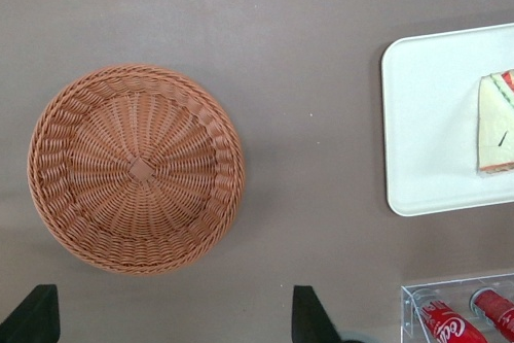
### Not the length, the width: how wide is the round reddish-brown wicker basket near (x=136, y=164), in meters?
roughly 0.291m

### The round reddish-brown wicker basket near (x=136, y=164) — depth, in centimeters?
57.8cm, roughly.

